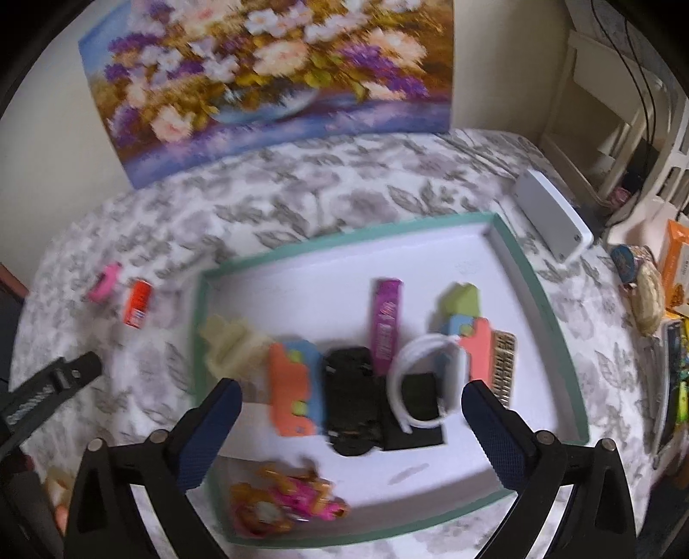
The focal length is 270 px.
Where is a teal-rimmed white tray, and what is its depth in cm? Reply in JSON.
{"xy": [536, 284], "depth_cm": 18.8}
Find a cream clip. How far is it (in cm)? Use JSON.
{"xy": [231, 348], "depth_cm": 18.1}
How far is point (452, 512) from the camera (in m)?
0.126
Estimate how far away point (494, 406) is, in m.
0.080
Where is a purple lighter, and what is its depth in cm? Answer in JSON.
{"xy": [386, 320], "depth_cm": 19.9}
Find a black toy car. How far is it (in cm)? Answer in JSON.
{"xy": [351, 406], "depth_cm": 16.1}
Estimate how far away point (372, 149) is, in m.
0.320
